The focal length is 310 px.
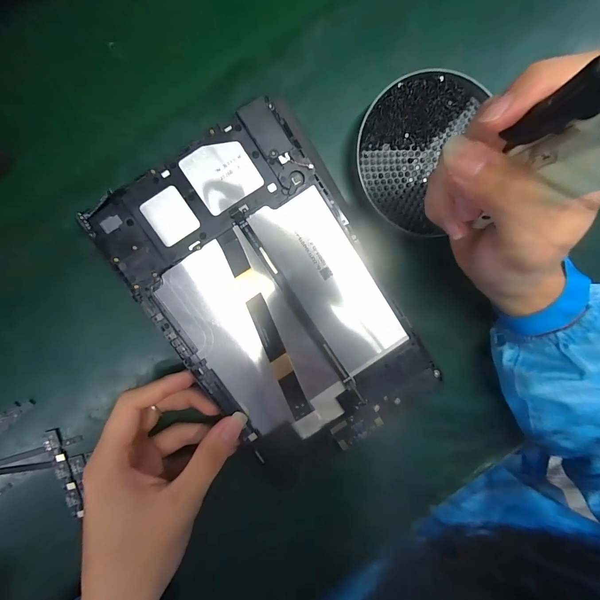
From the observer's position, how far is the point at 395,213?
0.242m

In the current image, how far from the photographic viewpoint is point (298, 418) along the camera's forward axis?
0.237 m

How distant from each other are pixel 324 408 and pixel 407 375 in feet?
0.223

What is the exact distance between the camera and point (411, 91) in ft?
0.746

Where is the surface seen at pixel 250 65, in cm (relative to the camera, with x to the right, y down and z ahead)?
(-3.7, -17.6, 23.6)

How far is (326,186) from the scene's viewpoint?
220mm

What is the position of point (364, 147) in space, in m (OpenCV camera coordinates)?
(0.048, -0.113, 0.234)

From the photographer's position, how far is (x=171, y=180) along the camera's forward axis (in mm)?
209

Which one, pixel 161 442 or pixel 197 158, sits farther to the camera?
pixel 161 442

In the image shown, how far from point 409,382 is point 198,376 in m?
0.156

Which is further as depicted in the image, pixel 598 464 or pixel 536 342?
pixel 598 464

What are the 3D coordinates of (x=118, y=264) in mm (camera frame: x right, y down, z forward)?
(-121, -24, 210)

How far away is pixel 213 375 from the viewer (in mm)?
228

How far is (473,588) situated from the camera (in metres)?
0.259

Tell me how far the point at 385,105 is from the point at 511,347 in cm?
20.4

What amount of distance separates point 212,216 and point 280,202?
1.88 inches

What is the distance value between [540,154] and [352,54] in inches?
6.87

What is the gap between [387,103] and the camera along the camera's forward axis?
22.8 cm

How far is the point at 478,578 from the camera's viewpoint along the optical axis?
0.854 ft

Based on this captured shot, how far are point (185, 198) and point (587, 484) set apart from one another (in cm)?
38.6

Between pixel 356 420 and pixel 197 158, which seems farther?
pixel 356 420
